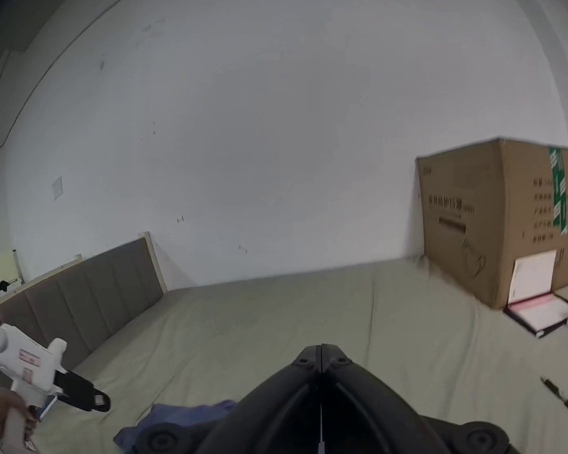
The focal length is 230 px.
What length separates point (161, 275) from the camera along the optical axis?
1289 millimetres

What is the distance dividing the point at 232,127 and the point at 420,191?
0.98 m

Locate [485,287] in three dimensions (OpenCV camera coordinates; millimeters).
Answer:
(601, 167, 486)

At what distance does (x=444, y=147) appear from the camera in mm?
917

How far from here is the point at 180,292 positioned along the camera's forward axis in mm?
1201

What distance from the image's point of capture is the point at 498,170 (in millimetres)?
397

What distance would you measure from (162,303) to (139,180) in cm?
72.5

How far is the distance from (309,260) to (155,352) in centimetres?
80.0

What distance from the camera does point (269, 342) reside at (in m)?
0.59

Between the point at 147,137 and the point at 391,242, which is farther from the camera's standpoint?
the point at 147,137

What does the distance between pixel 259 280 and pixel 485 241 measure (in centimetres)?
98.8

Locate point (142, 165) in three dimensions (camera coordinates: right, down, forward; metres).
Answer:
(-0.856, -0.386, 1.200)

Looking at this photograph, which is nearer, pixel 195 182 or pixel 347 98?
pixel 347 98

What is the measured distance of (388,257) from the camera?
1056 millimetres

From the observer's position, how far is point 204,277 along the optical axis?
1246 mm

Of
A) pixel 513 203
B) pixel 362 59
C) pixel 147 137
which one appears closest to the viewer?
pixel 513 203

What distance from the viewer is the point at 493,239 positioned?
44.7 centimetres

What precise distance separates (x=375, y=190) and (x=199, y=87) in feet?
3.56

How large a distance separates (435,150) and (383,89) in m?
0.40

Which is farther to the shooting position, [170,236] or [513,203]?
[170,236]

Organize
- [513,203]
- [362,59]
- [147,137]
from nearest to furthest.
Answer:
1. [513,203]
2. [362,59]
3. [147,137]

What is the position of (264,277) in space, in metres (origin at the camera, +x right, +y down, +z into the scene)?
(-0.106, 0.262, 1.188)

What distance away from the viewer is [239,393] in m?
0.41
